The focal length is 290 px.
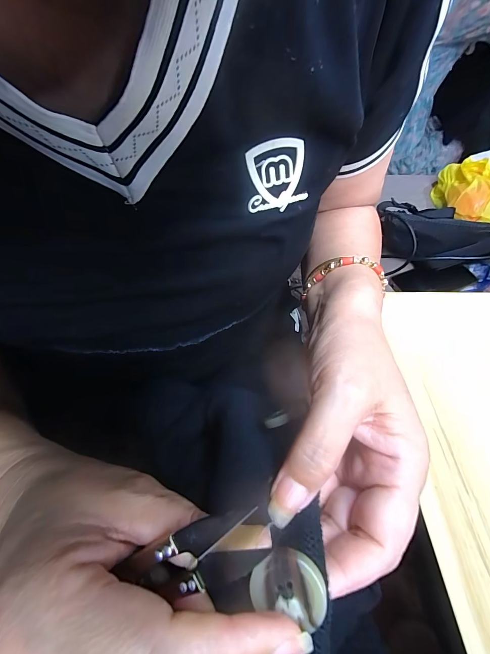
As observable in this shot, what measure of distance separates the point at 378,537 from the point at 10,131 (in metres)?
0.22

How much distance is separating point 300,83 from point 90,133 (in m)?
0.09

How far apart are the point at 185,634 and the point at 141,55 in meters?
0.18

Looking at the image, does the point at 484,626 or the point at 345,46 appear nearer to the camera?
the point at 345,46

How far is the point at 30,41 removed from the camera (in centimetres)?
10.9

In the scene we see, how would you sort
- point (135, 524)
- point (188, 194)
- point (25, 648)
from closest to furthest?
point (25, 648) → point (135, 524) → point (188, 194)

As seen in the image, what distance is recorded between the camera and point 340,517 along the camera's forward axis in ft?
0.44

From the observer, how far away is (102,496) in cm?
11.7

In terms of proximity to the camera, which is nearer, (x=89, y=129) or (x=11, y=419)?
(x=89, y=129)

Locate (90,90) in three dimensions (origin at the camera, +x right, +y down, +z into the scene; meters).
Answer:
(-0.066, -0.101, 0.125)

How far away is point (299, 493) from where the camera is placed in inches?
4.98

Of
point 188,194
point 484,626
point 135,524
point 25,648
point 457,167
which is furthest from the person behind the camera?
point 457,167

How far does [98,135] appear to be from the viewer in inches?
4.73

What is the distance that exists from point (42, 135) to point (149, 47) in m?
0.05

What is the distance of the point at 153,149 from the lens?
0.439 feet

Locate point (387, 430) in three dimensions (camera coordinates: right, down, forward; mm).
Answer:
(63, 46, 129)

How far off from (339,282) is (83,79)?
0.558ft

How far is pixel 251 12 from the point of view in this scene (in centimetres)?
11.3

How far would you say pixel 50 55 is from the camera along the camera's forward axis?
0.373ft

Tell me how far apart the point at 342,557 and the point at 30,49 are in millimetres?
230

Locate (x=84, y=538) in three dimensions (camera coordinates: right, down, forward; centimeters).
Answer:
(-5.7, 7.4, 10.3)

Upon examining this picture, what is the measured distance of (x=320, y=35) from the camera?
0.12 metres
